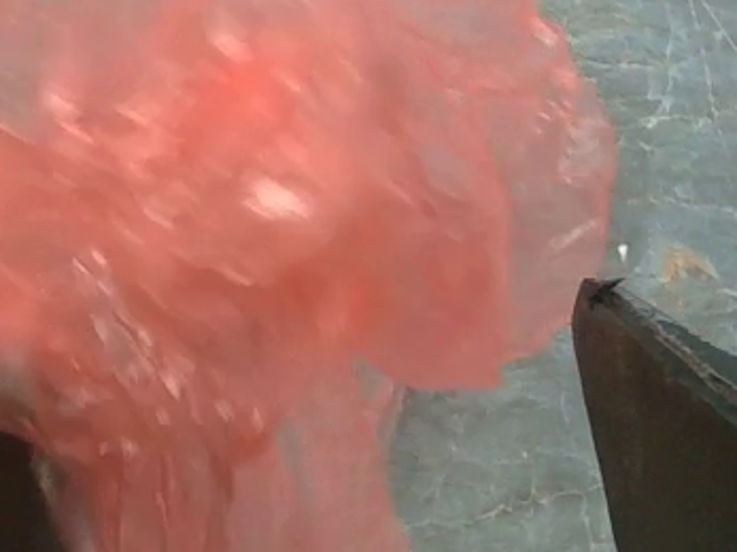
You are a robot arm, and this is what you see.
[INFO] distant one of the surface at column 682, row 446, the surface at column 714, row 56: The surface at column 714, row 56
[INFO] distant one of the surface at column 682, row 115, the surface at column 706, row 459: The surface at column 682, row 115
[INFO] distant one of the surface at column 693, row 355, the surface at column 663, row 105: The surface at column 663, row 105
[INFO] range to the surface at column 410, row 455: 11.7 inches
